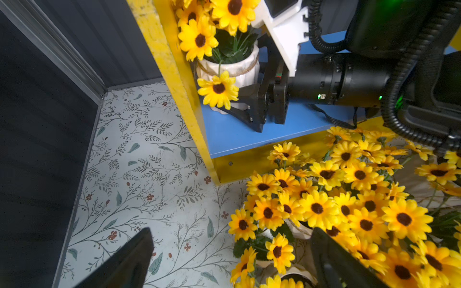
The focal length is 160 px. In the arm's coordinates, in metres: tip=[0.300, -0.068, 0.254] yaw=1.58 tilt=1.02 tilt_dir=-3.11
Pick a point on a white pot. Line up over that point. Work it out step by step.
White pot: at (245, 79)
Spot straight below the gripper: (234, 241)
Gap right in the picture ≈ 0.019 m
Gap up in the picture ≈ 0.162 m
Picture right, in the arm's axes = (cos(yaw), sin(yaw)) = (cos(1.58), sin(1.58)) = (-0.009, 1.000)
Picture up, in the arm's axes = (-sin(yaw), cos(yaw)) = (-1.000, -0.009)
Move = gap right × picture right + gap up × picture up = 0.019 × (-0.009, 1.000) + 0.162 × (-1.000, -0.009) = (-0.162, 0.018) m
Target = tip + move = (0.300, -0.068) + (-0.162, 0.018) = (0.138, -0.050) m
Length of the move = √((-0.162)² + 0.018²) = 0.163 m
Lined up before the move (within 0.02 m)? 0.163 ≥ 0.02, so no
